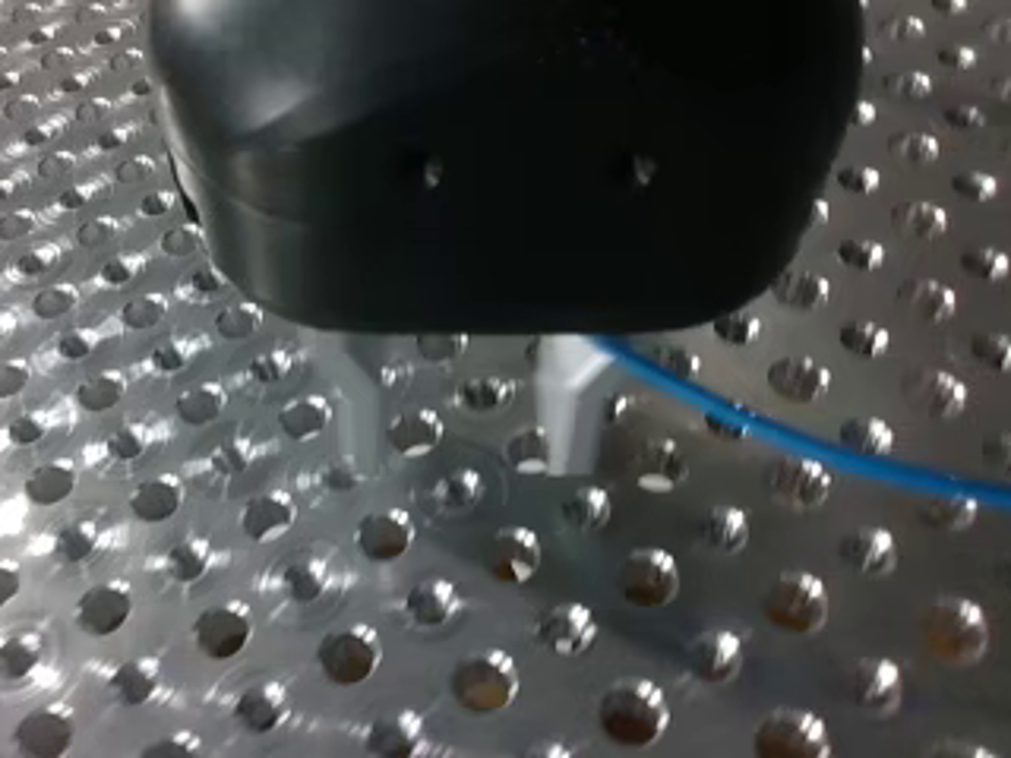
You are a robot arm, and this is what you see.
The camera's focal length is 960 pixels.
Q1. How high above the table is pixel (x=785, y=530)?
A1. Measured up from the table, pixel (x=785, y=530) is at 0 mm.

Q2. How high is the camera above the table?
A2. The camera is 132 mm above the table.

